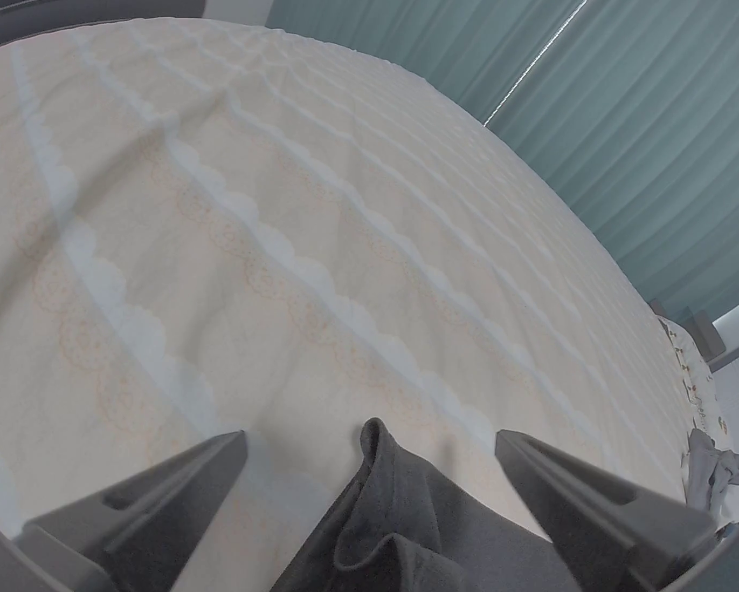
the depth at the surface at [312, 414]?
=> 103 millimetres
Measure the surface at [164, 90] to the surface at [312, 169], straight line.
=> 155 millimetres
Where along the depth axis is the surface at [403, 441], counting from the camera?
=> 114 millimetres
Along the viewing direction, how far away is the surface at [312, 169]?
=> 193 millimetres
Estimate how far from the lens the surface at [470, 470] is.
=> 120 millimetres
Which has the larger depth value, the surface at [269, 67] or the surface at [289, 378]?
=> the surface at [269, 67]
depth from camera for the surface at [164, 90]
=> 169 millimetres
